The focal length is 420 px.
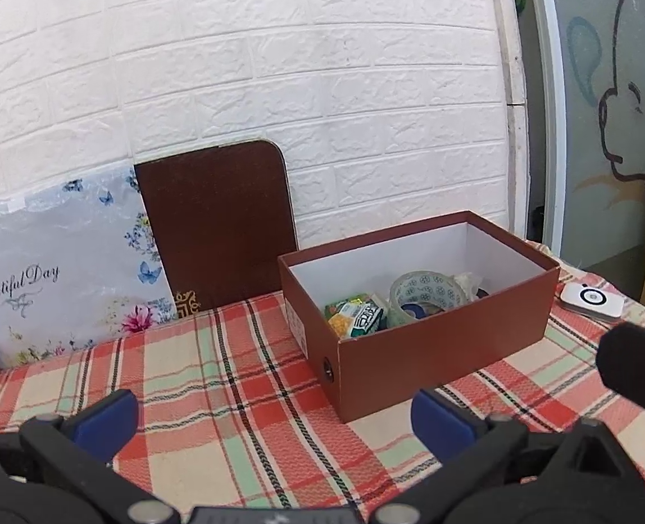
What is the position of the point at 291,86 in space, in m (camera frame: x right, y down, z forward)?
(-0.041, -0.269, 0.599)

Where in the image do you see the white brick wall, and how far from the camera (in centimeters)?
(229, 43), 54.3 centimeters

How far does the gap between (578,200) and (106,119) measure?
1010 millimetres

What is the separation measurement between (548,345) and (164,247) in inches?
21.31

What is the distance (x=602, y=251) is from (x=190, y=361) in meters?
1.10

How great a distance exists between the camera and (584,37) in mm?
751

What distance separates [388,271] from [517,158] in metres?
0.45

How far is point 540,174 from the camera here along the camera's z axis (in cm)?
83.8

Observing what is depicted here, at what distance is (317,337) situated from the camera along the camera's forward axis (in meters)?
0.41

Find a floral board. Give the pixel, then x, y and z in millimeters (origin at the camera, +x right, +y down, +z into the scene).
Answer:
(27,279), at (-434, 19, 509)

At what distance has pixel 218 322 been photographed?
579 millimetres

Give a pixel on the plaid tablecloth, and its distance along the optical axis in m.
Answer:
[195,358], 0.510 m

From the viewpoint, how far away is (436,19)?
0.64 meters

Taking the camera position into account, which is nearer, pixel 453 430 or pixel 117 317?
pixel 453 430

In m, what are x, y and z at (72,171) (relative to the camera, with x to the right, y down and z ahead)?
(-0.354, -0.137, 0.515)

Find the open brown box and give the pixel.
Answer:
(431, 358)

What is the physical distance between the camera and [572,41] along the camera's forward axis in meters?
0.74

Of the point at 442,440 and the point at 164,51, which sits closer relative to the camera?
the point at 442,440

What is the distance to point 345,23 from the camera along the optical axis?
1.949 feet

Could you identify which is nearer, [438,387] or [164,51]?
[438,387]

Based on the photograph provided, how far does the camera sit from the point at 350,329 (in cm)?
46.0
